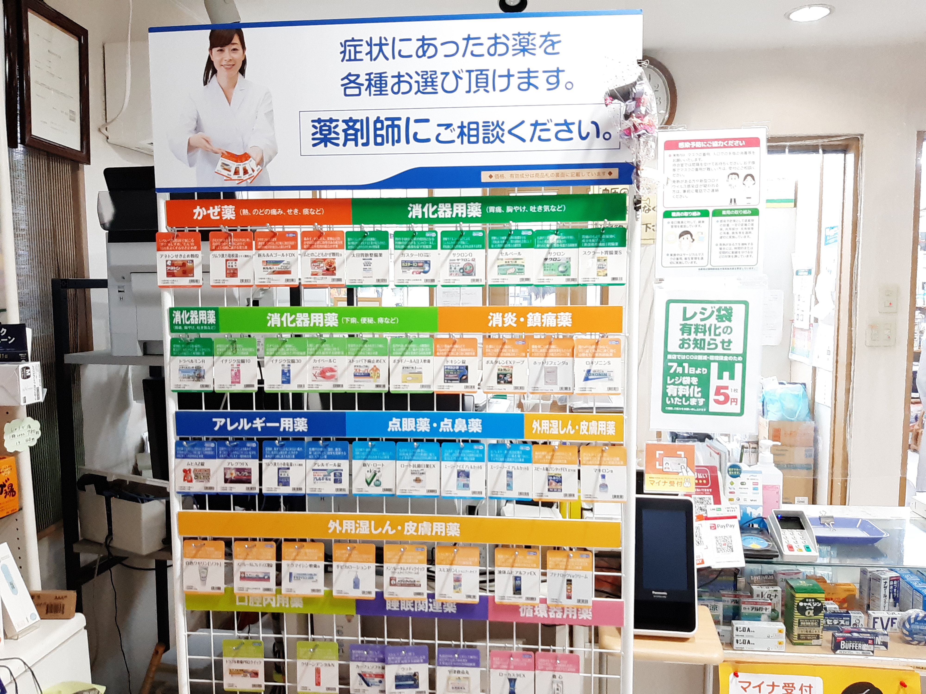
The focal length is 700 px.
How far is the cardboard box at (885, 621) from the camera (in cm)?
156.2
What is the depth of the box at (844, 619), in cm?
156.8
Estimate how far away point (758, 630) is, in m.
1.469
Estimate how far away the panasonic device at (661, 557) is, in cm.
144.2
